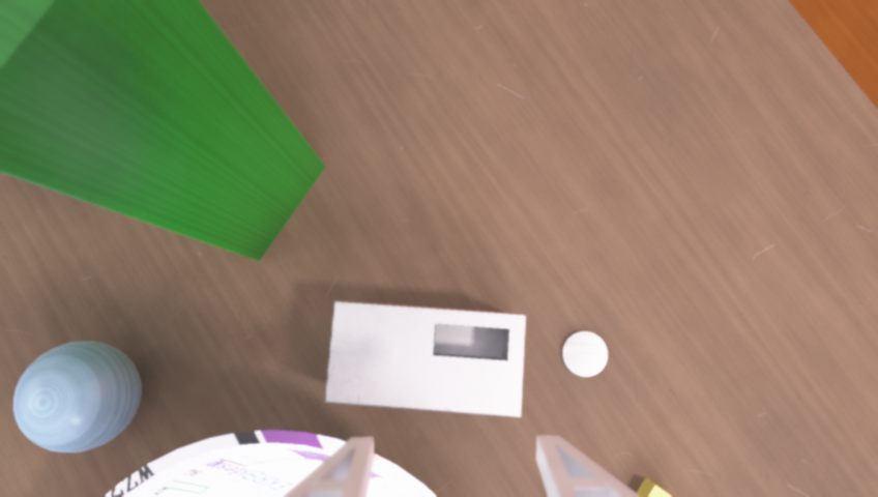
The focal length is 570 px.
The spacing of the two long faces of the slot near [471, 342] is 1 centimeter.
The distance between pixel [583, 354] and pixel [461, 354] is 5 centimeters.
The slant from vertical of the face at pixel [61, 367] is 53°.
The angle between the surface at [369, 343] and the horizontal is 0°.
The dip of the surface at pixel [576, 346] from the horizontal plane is 0°.
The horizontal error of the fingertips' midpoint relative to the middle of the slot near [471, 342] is 2 centimeters.
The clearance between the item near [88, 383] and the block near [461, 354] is 7 centimeters.
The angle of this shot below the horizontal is 82°.
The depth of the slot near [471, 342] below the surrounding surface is 2 centimeters.
